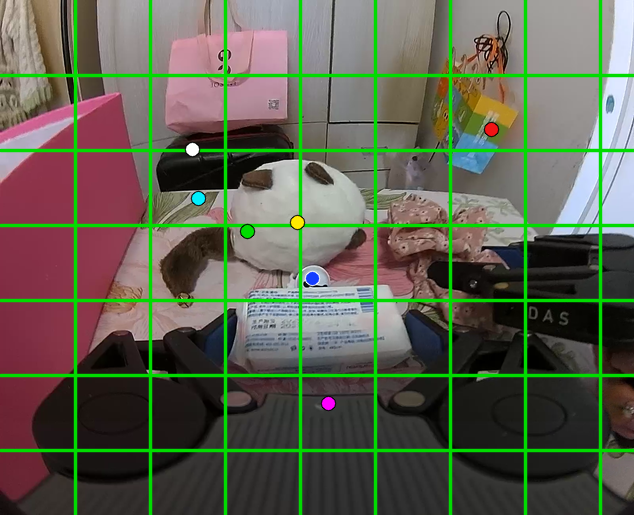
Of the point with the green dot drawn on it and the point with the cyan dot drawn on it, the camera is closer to the point with the green dot drawn on it.
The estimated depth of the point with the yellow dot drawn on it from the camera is 0.155 metres.
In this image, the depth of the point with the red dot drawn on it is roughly 0.532 metres.
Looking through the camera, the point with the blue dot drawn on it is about 0.165 metres away.
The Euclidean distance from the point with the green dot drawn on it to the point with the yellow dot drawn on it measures 0.031 metres.
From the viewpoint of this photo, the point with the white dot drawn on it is 0.655 metres away.
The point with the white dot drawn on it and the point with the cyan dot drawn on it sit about 0.496 metres from each other.
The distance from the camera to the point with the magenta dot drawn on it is 0.060 metres.
